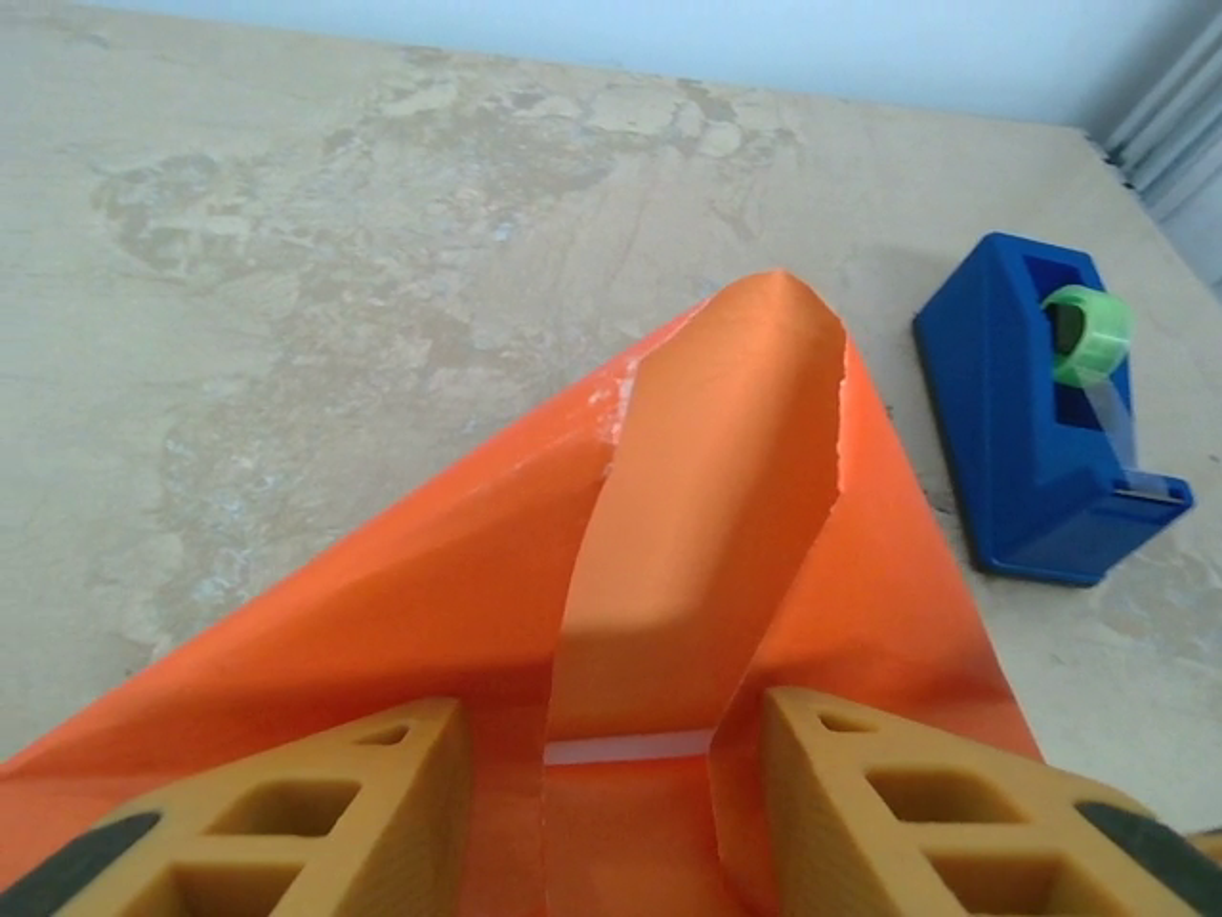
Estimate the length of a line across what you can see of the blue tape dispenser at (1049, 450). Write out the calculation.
True size ≈ 15.9 cm
Edges: (967, 256), (1103, 576)
Size in pixels = √((1103 − 967)² + (576 − 256)²) = 348 px
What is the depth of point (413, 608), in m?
0.08
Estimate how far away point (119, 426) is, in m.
0.27
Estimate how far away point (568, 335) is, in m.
0.34
